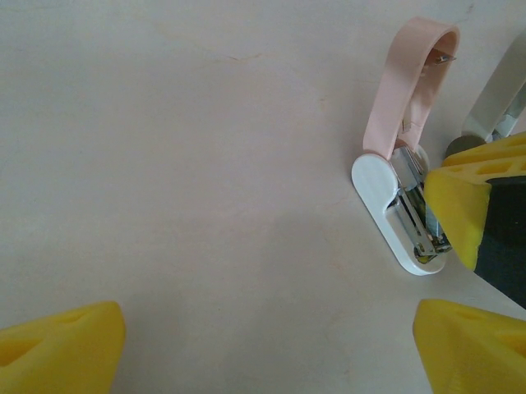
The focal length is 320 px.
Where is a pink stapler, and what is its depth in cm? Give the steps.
Location: (389, 171)
Edge pixels: (399, 262), (408, 22)
Apparent size = √((408 - 399)² + (262 - 22)²) = 240 px
Real size ≈ 10.4 cm
Distance from the camera = focal length × real size / apparent size = 320 × 10.4 / 240 = 13.9 cm
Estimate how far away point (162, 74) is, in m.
0.15
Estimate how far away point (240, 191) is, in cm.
14.2
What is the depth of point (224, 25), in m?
0.17
